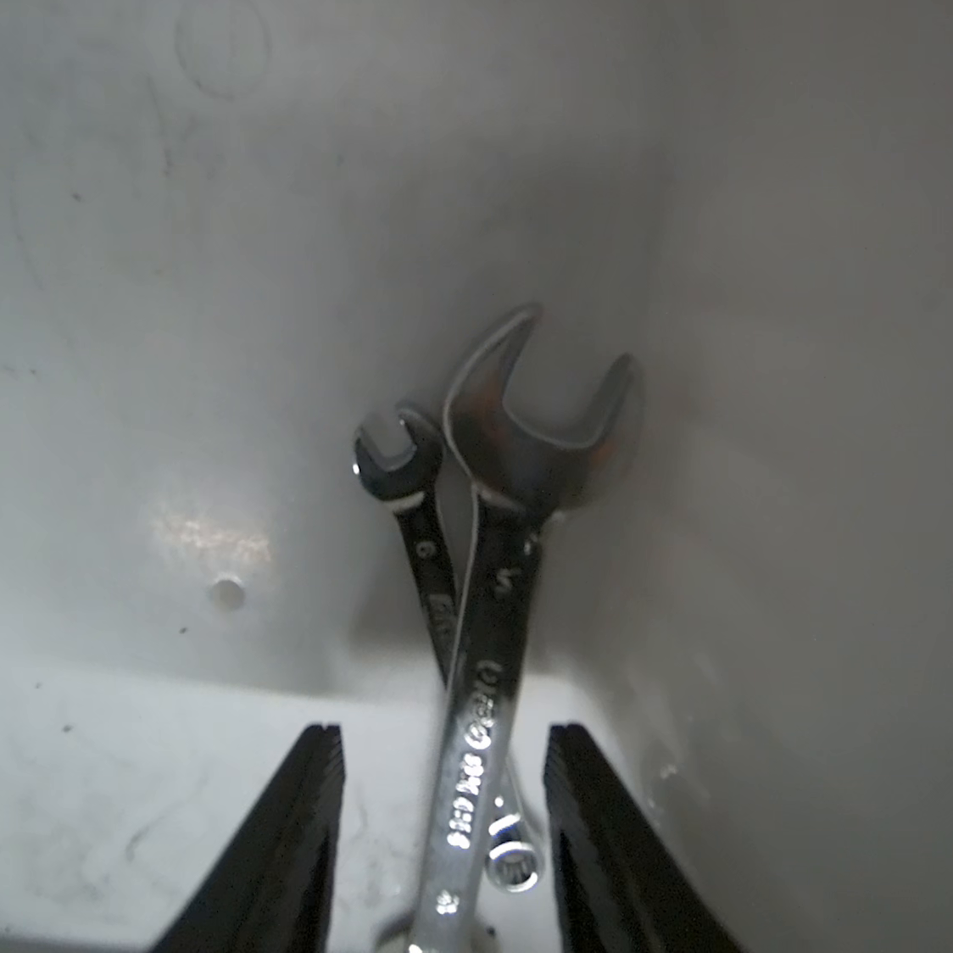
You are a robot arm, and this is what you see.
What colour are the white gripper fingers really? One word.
Black
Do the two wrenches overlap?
Yes, the bigger wrench lies across the smaller one.
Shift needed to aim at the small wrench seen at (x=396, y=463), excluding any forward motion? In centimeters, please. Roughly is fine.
left by 0 centimetres and up by 4 centimetres
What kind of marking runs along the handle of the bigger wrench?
It has raised lettering along the handle.
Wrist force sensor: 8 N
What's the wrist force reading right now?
8 N
